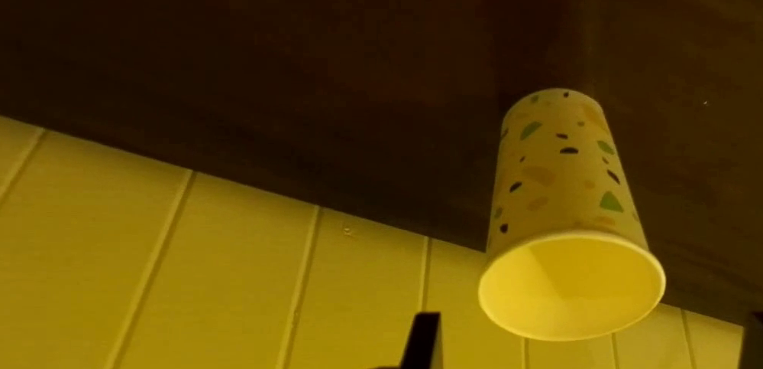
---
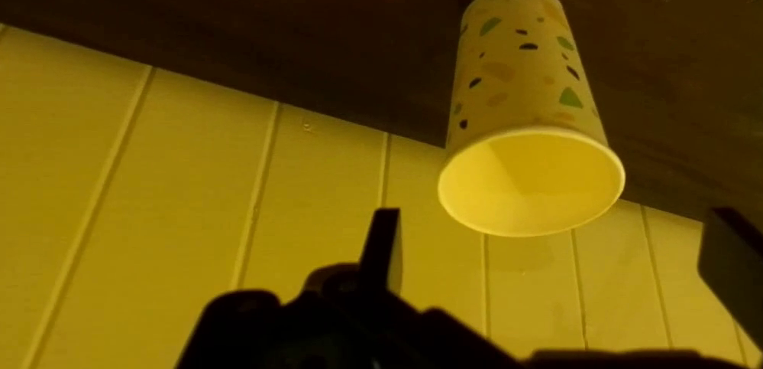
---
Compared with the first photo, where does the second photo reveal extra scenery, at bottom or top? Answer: bottom
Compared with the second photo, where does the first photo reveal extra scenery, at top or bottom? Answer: top
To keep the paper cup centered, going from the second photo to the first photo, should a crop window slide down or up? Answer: down
